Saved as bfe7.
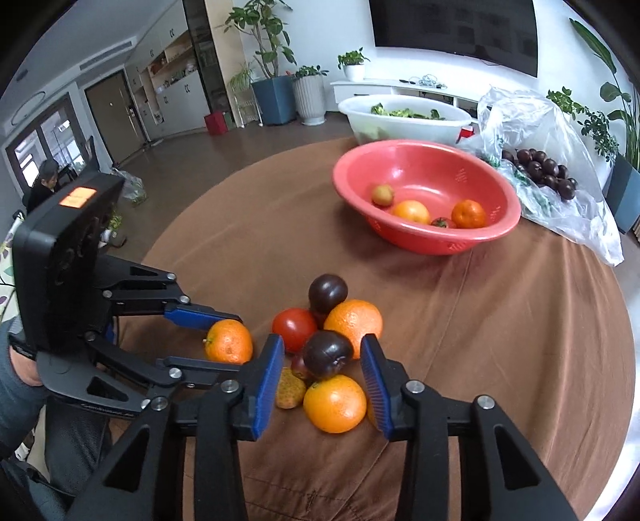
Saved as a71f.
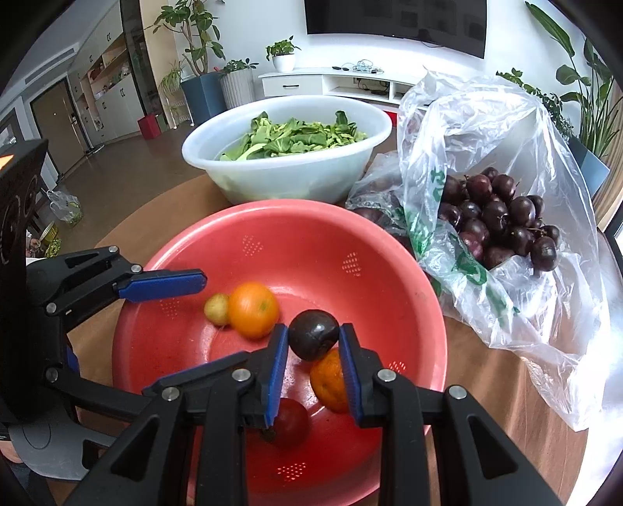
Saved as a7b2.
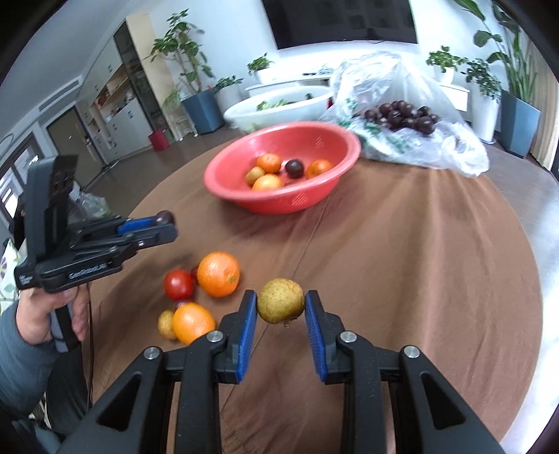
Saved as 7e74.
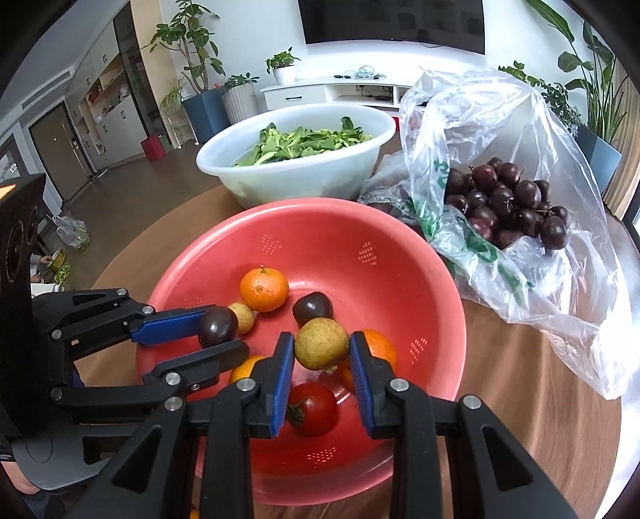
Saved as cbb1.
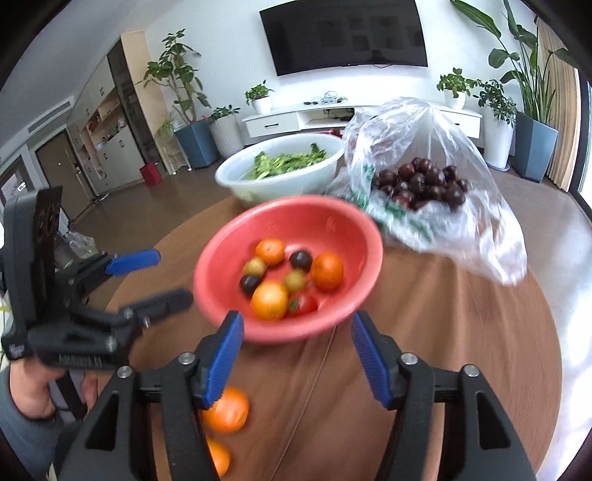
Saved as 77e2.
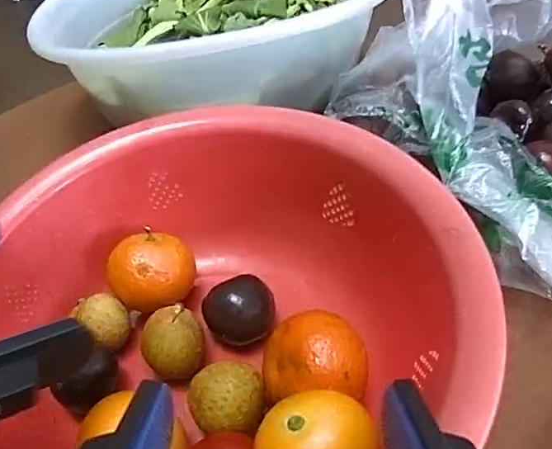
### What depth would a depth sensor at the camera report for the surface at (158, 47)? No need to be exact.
around 8 inches

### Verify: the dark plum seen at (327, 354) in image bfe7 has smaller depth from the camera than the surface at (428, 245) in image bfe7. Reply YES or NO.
YES

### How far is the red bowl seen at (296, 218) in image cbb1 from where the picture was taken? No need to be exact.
around 12 inches

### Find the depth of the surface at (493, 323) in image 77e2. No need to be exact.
around 5 inches

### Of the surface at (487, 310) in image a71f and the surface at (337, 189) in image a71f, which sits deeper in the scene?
the surface at (337, 189) in image a71f

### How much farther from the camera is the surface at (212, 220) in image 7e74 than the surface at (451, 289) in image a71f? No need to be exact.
6 inches

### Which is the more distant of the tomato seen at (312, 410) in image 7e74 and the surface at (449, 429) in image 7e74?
the tomato seen at (312, 410) in image 7e74

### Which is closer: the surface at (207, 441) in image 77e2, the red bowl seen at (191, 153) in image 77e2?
the surface at (207, 441) in image 77e2

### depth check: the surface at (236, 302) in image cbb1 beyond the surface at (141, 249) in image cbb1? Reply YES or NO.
NO

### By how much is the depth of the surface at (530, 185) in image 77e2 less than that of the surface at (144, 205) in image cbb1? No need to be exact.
72 inches

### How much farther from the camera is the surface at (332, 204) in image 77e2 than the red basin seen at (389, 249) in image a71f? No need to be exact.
3 inches

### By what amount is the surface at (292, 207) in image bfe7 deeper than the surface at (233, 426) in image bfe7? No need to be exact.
around 9 inches

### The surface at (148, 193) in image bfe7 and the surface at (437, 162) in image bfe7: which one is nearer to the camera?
the surface at (437, 162) in image bfe7

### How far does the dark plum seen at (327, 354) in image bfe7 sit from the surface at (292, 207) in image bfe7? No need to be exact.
around 8 inches

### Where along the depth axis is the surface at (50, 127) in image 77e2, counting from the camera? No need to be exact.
around 13 inches

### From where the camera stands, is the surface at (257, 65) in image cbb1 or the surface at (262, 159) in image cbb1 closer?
the surface at (262, 159) in image cbb1

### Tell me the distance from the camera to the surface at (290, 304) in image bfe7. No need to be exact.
around 8 inches

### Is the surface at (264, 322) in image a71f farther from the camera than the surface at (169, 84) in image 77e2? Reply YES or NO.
NO

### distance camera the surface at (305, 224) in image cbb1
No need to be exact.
around 12 inches

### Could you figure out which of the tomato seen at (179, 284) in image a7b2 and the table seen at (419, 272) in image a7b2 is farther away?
the tomato

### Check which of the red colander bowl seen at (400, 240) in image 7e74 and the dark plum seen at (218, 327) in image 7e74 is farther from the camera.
the red colander bowl

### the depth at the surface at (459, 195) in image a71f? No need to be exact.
around 8 inches

